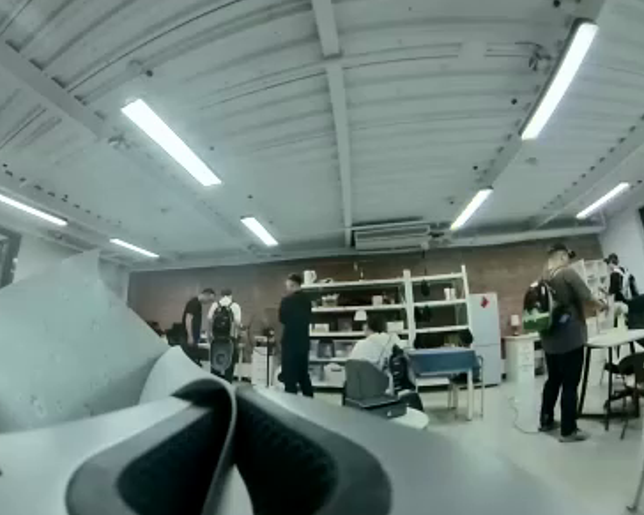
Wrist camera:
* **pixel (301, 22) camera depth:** 1.39 m
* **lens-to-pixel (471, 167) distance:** 3.29 m
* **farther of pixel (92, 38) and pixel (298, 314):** Pixel (298, 314)
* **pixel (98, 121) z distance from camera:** 1.64 m
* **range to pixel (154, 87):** 1.58 m
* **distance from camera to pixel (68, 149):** 1.85 m
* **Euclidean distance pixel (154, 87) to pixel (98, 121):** 0.69 m
